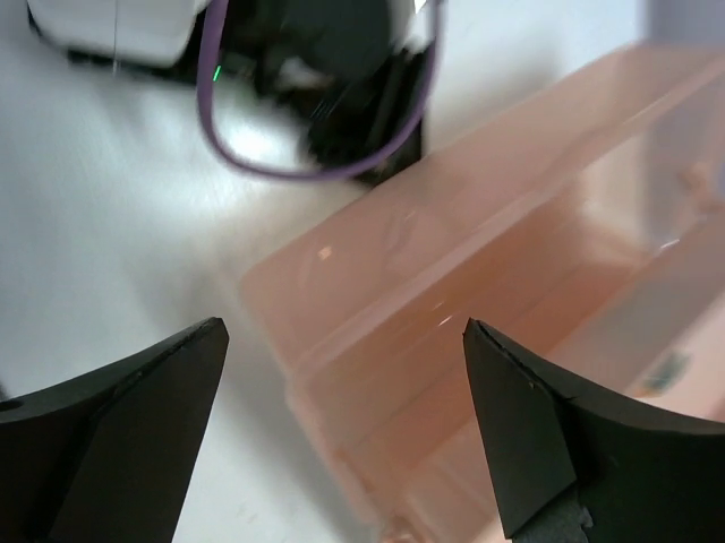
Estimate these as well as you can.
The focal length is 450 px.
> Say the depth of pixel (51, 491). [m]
0.067
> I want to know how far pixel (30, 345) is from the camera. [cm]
29.9
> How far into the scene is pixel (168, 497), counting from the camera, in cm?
10.7
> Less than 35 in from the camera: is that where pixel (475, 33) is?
yes
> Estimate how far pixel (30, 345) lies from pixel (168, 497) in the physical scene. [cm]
26.3
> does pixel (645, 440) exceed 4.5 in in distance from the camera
no
